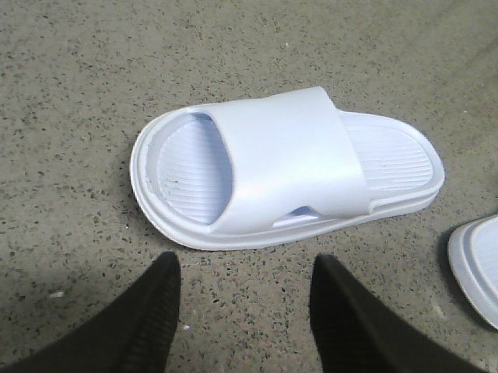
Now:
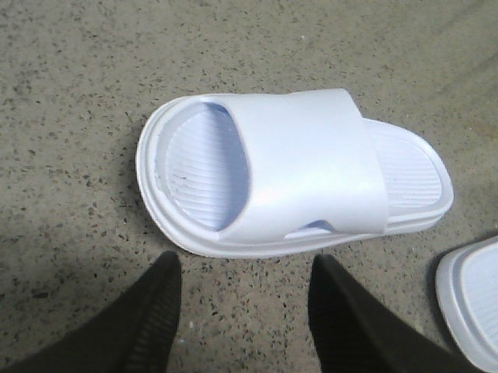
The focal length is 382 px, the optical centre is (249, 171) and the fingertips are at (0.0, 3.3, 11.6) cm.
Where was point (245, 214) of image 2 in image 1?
[231, 207]
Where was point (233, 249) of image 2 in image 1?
[226, 240]
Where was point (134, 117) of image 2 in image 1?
[130, 134]
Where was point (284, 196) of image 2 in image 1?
[266, 187]
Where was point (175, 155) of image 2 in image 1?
[166, 162]
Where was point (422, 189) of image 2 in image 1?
[413, 172]
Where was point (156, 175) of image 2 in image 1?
[147, 180]
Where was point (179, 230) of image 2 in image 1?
[173, 227]
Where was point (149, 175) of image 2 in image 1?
[141, 180]
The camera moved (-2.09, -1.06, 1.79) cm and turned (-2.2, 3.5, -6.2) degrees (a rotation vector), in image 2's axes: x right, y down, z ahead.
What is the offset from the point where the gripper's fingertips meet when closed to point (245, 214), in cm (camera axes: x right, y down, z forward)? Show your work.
In image 1: (231, 207)
Lens distortion: small
With the camera's turn undone = (231, 207) rotated by (2.2, -3.5, 6.2) degrees = (205, 189)
Disparity in x = 205 - 245 = -40 px
Pixels from centre = 205 - 249 = -44 px
Depth = (focal length × move right - pixels from centre × move ahead) / disparity = (382 × (-2.09) - (-44) × 1.79) / (-40) = (-798.38 - (-78.76)) / (-40) = -719.62 / (-40) = 18.0 cm
Right of the camera = (x - centre x) × depth / focal length = (245 - 249) × 18.0 / 382 = -0.2 cm
Down from the camera = (y - centre y) × depth / focal length = (214 - 171) × 18.0 / 382 = 2.0 cm
From the fingertips = (right, down, depth) - fingertips = (-0.2, 2.0, 18.0) - (0.0, 3.3, 11.6) = (-0.2, -1.3, 6.4) cm
Is that point where the fingertips would close? no
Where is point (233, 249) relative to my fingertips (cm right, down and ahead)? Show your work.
In image 1: (226, 240)
Lens distortion: small
With the camera's turn undone = (226, 240) rotated by (2.2, -3.5, 6.2) degrees = (196, 221)
Disparity in x = 196 - 233 = -37 px
Pixels from centre = 196 - 249 = -53 px
Depth = (focal length × move right - pixels from centre × move ahead) / disparity = (382 × (-2.09) - (-53) × 1.79) / (-37) = (-798.38 - (-94.87)) / (-37) = -703.51 / (-37) = 19.0 cm
Right of the camera = (x - centre x) × depth / focal length = (233 - 249) × 19.0 / 382 = -0.8 cm
Down from the camera = (y - centre y) × depth / focal length = (249 - 171) × 19.0 / 382 = 3.9 cm
From the fingertips = (right, down, depth) - fingertips = (-0.8, 3.9, 19.0) - (0.0, 3.3, 11.6) = (-0.8, 0.6, 7.4) cm
Is that point where the fingertips would close? no
